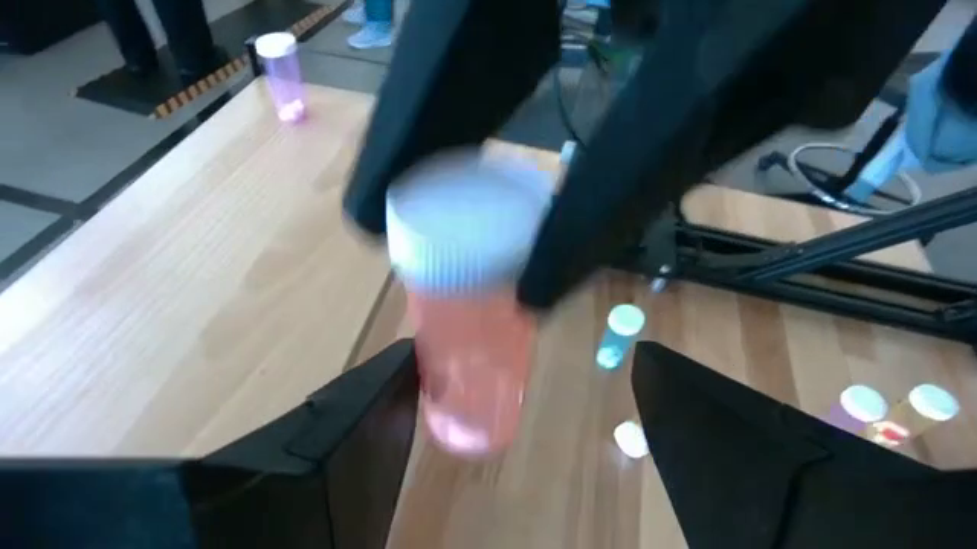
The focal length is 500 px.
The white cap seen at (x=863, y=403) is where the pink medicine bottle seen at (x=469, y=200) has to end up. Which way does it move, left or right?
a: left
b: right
b
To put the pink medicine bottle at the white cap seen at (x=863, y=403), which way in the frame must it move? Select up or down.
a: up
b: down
b
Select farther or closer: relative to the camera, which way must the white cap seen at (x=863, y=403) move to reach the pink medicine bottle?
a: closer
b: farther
a
